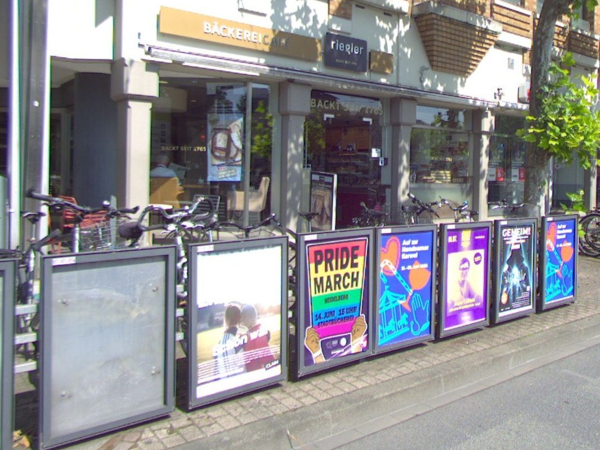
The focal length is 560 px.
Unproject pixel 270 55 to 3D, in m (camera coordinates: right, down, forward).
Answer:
(-0.45, -2.57, 8.75)

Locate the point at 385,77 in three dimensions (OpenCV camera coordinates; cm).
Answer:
(157, -263, 1008)

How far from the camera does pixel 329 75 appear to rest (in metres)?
9.00

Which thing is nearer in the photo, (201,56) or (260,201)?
(201,56)

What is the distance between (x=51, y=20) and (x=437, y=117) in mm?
8148

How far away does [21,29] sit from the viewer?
21.7 ft

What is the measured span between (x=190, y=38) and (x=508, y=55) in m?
7.65

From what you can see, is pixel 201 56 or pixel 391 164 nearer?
pixel 201 56

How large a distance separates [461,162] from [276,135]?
493cm

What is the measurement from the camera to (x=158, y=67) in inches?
305

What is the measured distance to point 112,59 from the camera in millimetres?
7781

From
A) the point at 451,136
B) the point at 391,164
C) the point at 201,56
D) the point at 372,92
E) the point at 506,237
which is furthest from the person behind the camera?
the point at 451,136

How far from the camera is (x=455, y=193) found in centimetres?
1173

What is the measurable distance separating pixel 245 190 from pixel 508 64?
7.17 metres

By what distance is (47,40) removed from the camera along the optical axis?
764cm

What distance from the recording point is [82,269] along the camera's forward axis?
740cm

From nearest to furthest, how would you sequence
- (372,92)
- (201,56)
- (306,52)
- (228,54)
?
1. (201,56)
2. (228,54)
3. (306,52)
4. (372,92)

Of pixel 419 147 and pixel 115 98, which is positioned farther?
pixel 419 147

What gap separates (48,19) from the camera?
6776 millimetres

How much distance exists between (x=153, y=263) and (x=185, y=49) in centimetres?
283

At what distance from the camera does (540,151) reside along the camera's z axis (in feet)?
25.2

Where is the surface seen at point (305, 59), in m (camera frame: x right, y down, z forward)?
(0.10, -2.62, 9.08)

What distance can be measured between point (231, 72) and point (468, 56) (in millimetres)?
5325
